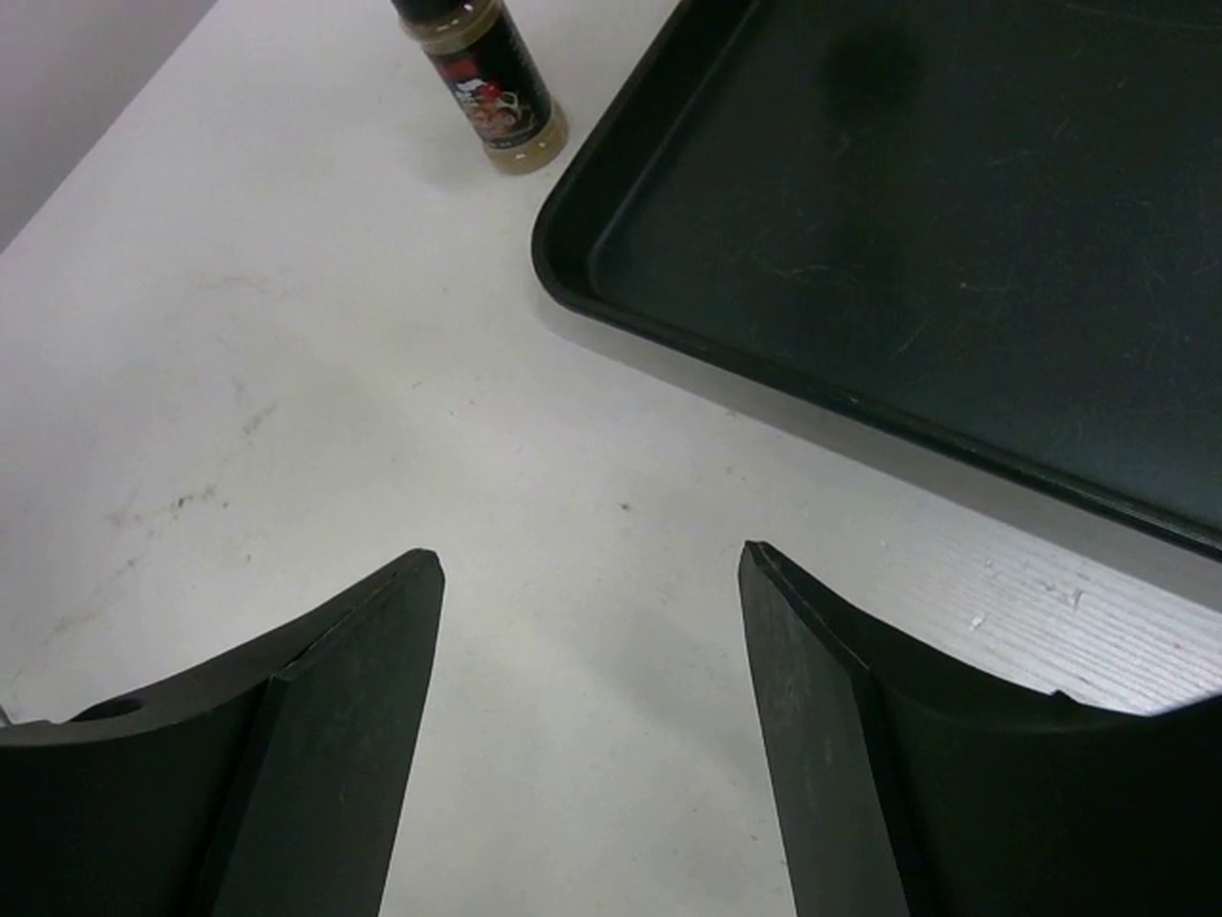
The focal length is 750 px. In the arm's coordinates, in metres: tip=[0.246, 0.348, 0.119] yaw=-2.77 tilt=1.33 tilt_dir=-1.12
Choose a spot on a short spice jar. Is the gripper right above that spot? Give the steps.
Short spice jar: pixel (478, 73)
Spot straight below the gripper: (704, 656)
Offset right in the image ≈ -0.062 m
Offset up in the image ≈ 0.219 m
Image right, in the arm's axes = (cos(yaw), sin(yaw)) = (cos(-2.77), sin(-2.77)) = (-0.932, -0.363)
Image up, in the arm's axes = (-sin(yaw), cos(yaw)) = (0.363, -0.932)
Move = offset right × image right + offset up × image up = -0.062 × (-0.932, -0.363) + 0.219 × (0.363, -0.932) = (0.137, -0.182) m
Goal = tip + move = (0.246, 0.348) + (0.137, -0.182) = (0.383, 0.166) m
Distance to move = √(0.137² + (-0.182)²) = 0.228 m
Lined up (within 0.02 m)? 0.228 ≥ 0.02, so no
